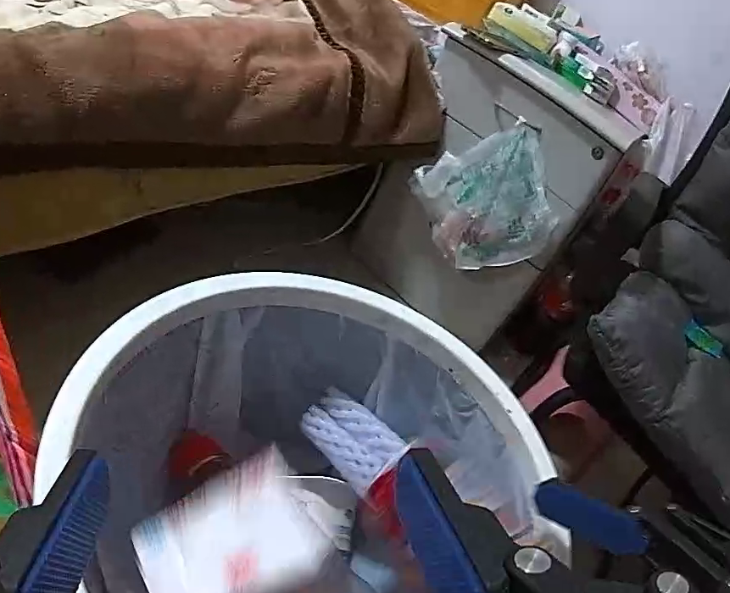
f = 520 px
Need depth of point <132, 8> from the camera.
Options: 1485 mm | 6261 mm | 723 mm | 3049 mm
723 mm
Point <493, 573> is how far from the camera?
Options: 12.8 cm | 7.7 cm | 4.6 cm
7.7 cm
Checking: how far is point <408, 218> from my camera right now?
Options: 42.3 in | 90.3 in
42.3 in
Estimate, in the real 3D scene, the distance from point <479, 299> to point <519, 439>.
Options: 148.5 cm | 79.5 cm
79.5 cm
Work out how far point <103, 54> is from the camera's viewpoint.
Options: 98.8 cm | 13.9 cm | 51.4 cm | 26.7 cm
51.4 cm
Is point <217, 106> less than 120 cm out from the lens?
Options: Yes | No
Yes
